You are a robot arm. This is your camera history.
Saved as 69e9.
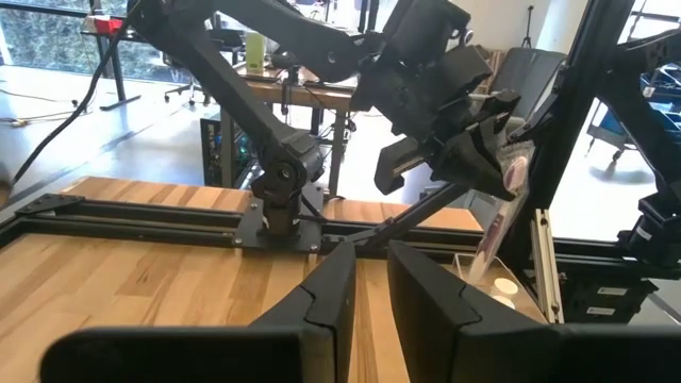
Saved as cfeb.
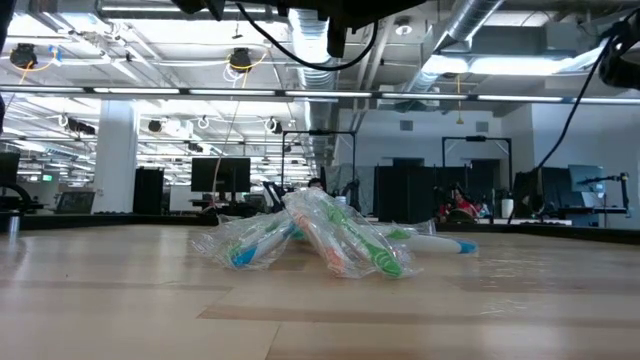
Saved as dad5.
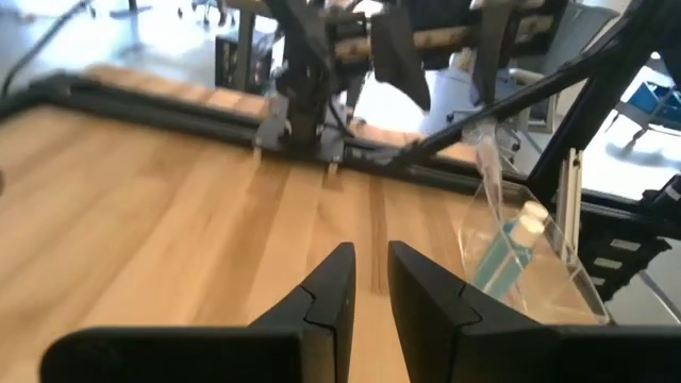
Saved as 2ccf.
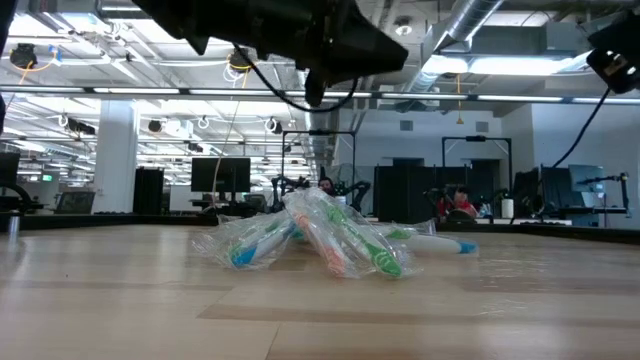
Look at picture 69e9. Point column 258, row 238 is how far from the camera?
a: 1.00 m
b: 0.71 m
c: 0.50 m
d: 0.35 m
c
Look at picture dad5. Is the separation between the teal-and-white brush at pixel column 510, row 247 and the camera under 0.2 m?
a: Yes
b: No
b
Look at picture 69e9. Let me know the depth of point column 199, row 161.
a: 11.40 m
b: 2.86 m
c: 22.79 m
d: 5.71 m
b
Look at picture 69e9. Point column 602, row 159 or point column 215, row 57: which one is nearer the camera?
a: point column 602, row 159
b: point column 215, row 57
b
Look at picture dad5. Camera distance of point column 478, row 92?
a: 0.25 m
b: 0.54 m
a
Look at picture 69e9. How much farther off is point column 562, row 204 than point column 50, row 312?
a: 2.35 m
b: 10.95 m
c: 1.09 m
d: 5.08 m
a
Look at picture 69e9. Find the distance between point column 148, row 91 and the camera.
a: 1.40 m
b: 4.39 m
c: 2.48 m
b
